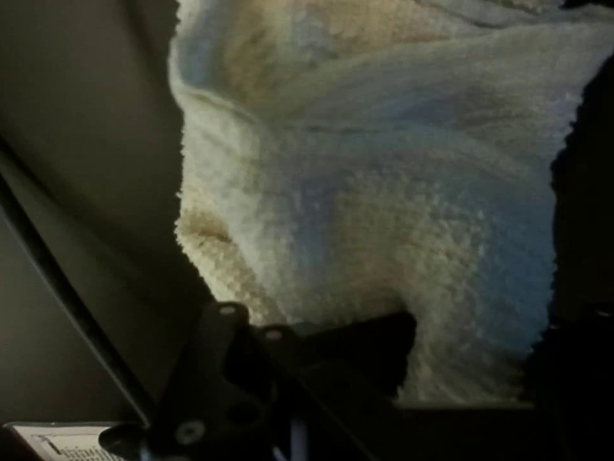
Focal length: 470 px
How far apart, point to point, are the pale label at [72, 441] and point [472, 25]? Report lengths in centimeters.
36.8
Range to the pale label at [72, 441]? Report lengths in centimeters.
34.3
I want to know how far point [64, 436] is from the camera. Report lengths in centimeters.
34.2
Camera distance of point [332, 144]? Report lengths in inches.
5.2
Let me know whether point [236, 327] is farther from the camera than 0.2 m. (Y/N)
N.
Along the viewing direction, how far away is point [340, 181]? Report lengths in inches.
5.2
